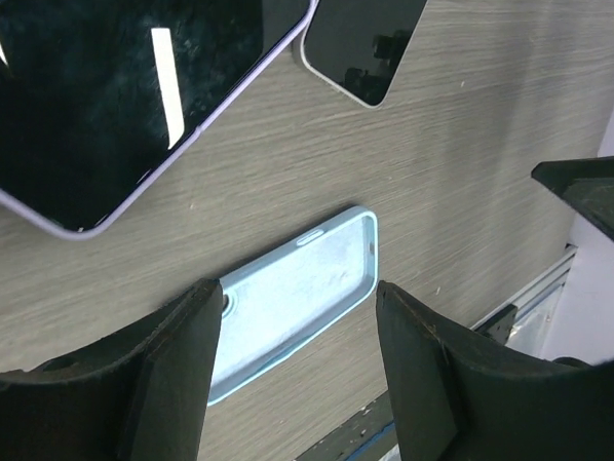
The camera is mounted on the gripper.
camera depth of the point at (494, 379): 0.058 m.
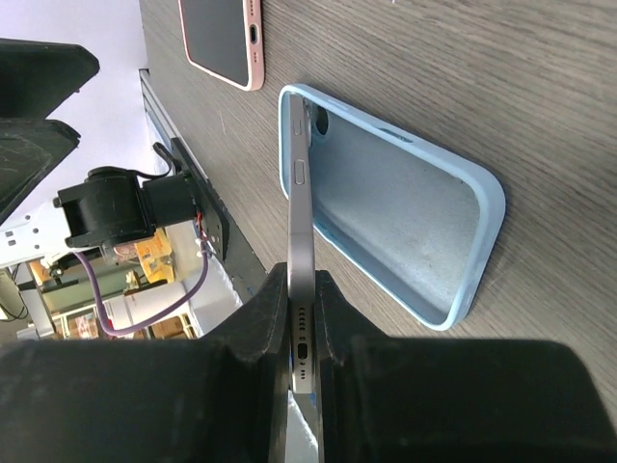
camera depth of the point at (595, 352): 0.118 m.
